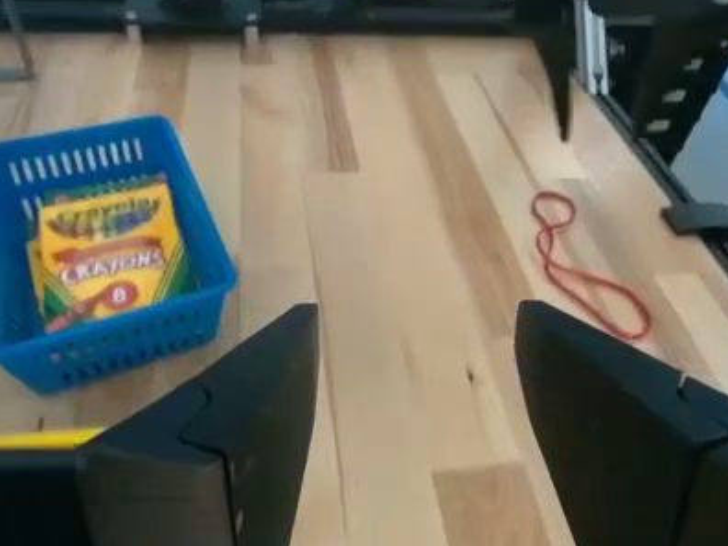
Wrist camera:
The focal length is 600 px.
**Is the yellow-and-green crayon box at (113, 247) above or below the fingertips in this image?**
In the image, the yellow-and-green crayon box at (113, 247) is above the fingertips.

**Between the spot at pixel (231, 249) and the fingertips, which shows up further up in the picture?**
The spot at pixel (231, 249) is further up in the picture.

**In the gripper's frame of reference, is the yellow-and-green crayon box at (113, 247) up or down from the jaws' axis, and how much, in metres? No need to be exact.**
Move 0.06 metres down.

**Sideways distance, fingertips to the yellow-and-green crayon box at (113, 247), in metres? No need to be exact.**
Something like 0.15 metres to the left.

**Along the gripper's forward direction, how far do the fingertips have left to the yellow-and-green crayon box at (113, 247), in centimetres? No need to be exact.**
Still 20 centimetres.

